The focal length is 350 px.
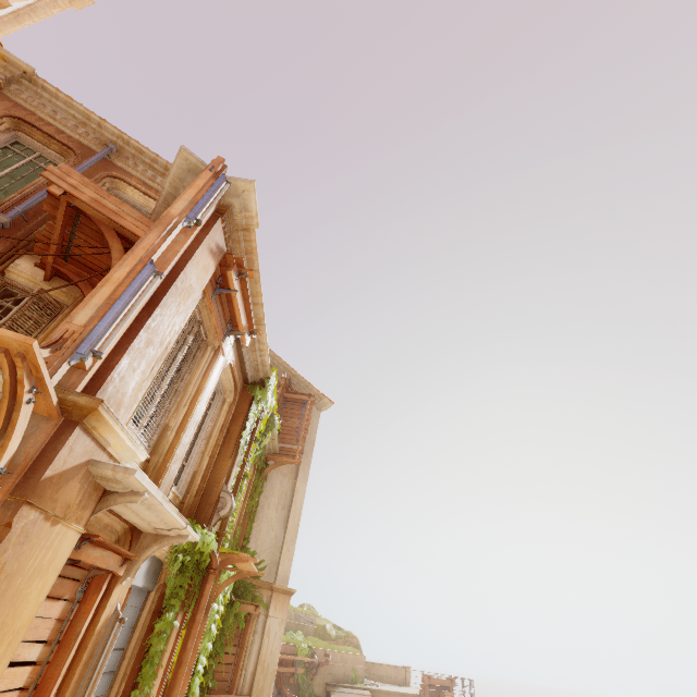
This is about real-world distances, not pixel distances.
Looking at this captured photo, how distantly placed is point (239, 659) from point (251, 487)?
506cm

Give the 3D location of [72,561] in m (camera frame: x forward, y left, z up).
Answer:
(3.90, 3.09, -2.38)

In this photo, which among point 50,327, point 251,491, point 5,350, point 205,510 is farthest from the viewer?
point 251,491

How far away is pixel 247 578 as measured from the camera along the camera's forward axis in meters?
11.8

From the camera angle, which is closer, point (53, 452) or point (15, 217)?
point (53, 452)

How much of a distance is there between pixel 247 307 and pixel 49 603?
5.38 m

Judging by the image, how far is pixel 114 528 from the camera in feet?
16.0

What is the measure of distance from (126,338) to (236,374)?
5028 millimetres

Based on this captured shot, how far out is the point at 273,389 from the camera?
11.0m

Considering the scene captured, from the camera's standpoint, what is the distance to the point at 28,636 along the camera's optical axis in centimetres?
370

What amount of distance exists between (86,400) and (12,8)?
18994 mm

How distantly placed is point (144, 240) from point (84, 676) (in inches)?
220

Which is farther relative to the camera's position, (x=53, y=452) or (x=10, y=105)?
(x=10, y=105)

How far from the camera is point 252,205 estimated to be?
633 cm

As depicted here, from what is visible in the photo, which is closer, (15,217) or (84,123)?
(15,217)

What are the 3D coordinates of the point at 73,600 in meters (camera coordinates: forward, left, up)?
(4.52, 3.56, -3.27)

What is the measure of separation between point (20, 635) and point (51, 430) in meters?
1.74

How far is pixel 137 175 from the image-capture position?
968 cm

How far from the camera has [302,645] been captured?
18531 millimetres

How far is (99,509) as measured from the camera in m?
3.79

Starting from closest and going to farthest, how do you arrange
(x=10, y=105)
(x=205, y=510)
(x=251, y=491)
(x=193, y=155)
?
(x=193, y=155)
(x=205, y=510)
(x=10, y=105)
(x=251, y=491)

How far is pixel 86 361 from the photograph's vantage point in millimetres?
3127

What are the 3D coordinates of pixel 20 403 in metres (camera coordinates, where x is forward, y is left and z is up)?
(2.65, 2.50, -0.42)
